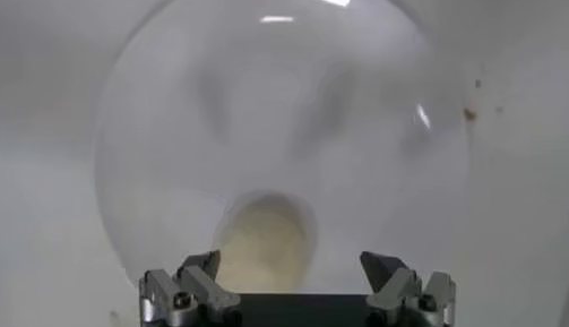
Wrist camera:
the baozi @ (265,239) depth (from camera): 32 cm
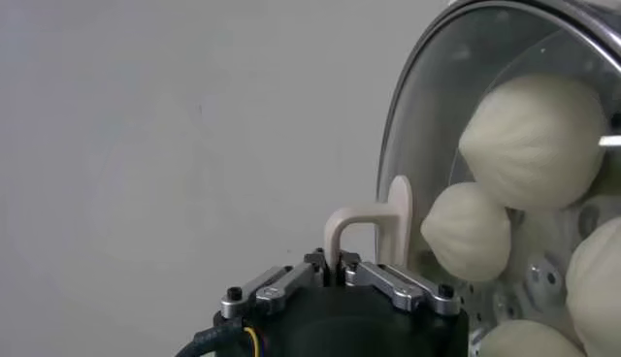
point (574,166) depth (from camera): 16 cm
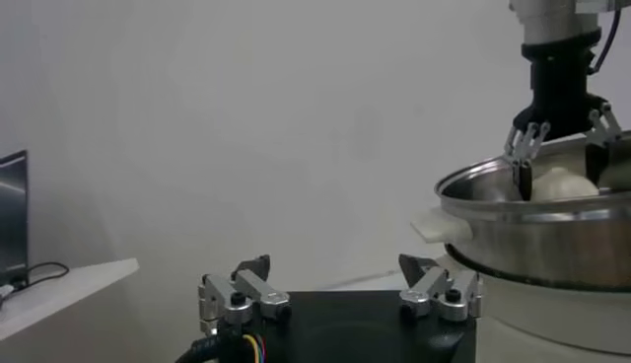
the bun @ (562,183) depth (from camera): 39 cm
